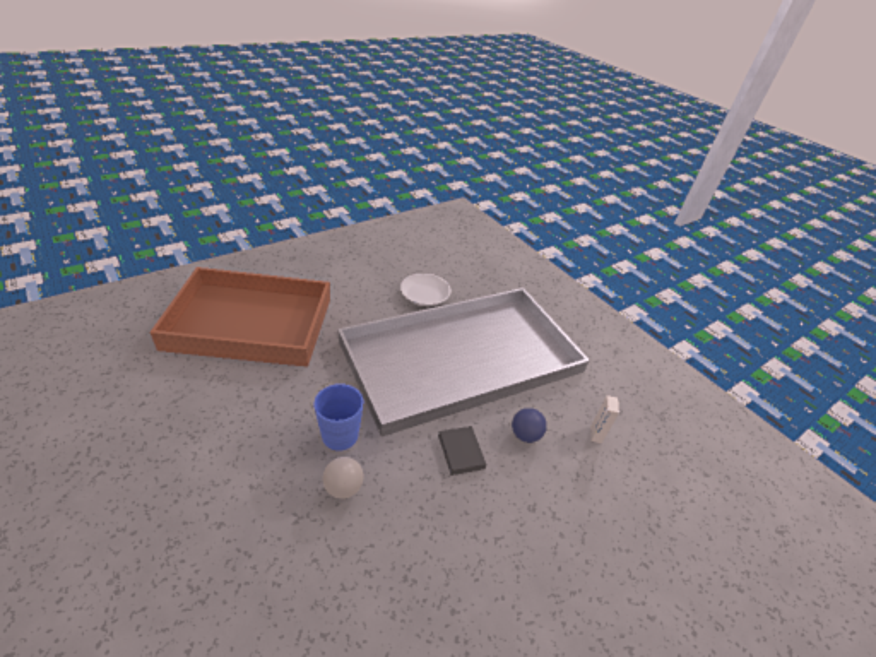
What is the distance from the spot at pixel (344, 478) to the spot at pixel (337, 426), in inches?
2.1 in.
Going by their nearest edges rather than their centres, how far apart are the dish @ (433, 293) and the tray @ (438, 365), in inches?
0.6 in.
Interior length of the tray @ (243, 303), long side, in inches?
7.0 in.
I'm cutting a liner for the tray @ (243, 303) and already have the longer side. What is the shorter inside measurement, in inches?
5.1 in.
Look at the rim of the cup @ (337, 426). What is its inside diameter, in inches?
1.8 in.
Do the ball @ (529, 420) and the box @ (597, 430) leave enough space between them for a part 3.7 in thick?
Nope.
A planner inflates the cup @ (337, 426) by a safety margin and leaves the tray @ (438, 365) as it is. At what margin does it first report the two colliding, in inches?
0.8 in.
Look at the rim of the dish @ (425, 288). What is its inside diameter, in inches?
2.8 in.
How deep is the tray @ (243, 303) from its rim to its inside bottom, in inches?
1.1 in.
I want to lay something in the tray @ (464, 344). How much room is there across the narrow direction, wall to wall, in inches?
6.1 in.
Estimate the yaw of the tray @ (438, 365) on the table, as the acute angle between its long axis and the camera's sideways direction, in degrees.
25°.
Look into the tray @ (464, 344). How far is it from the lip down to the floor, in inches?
0.8 in.
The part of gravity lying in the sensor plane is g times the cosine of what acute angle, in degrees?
42°.
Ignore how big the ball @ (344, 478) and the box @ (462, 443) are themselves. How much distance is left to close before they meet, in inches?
3.7 in.
